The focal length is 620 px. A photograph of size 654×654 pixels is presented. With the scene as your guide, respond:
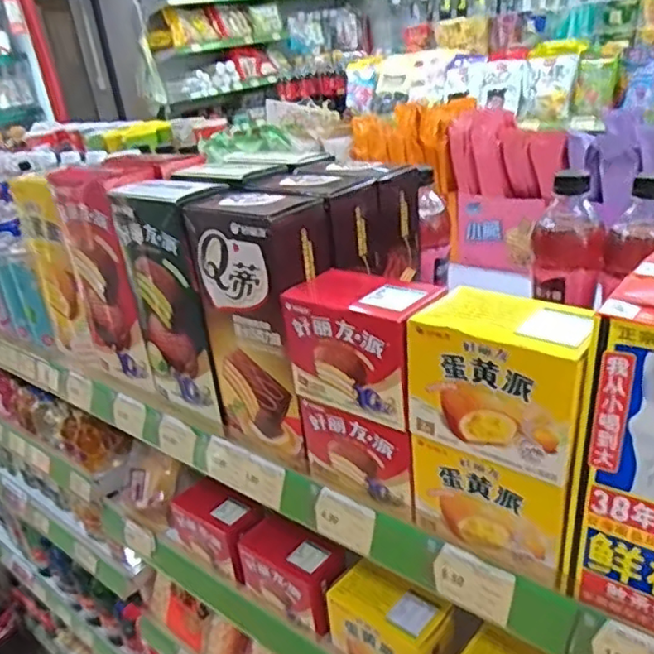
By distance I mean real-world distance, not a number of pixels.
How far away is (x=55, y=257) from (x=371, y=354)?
1.561 ft

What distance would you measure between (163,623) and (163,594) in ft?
0.20

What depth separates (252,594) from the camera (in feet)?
2.33

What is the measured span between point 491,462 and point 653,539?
0.10 m

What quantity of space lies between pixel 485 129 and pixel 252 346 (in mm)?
495

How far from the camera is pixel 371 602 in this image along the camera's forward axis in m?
0.59

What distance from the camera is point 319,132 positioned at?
105.3 centimetres

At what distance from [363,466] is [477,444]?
11.3cm

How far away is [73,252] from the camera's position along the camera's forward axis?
67.8 cm

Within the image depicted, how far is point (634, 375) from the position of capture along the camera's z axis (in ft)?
1.06

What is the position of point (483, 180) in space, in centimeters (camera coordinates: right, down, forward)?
(21.4, -20.0, 87.5)

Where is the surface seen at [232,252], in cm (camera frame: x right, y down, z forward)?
(-7.4, -5.7, 48.3)

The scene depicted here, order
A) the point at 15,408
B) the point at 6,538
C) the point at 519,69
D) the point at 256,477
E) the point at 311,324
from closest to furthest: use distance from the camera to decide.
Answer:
the point at 311,324, the point at 256,477, the point at 15,408, the point at 6,538, the point at 519,69

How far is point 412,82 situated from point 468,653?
2.31 metres

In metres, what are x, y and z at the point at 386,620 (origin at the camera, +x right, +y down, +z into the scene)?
(0.055, 0.273, 0.569)

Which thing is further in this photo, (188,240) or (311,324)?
(188,240)

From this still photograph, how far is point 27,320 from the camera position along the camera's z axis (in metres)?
0.82

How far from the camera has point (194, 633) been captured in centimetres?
94.1

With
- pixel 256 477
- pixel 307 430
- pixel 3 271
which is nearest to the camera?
pixel 307 430

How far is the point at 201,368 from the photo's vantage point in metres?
0.58

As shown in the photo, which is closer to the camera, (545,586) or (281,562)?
(545,586)

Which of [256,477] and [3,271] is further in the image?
[3,271]

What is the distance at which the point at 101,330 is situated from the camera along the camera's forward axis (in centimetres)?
70.7
